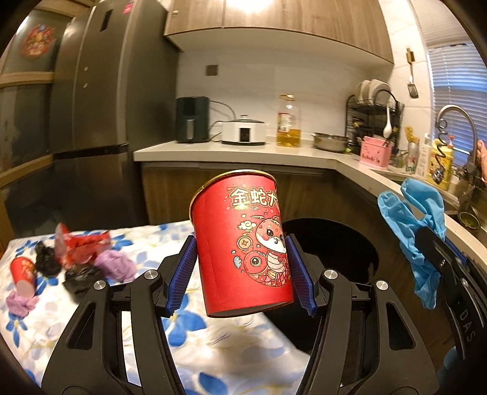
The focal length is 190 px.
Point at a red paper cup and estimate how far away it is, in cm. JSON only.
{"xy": [234, 211], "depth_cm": 10.6}
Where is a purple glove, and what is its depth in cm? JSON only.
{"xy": [114, 263], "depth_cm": 25.9}
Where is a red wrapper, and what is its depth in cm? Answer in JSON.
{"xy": [90, 244], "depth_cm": 26.6}
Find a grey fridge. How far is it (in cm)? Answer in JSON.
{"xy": [114, 94], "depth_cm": 59.2}
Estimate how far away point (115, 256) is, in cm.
26.7
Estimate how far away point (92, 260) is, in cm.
27.2
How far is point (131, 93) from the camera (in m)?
0.681
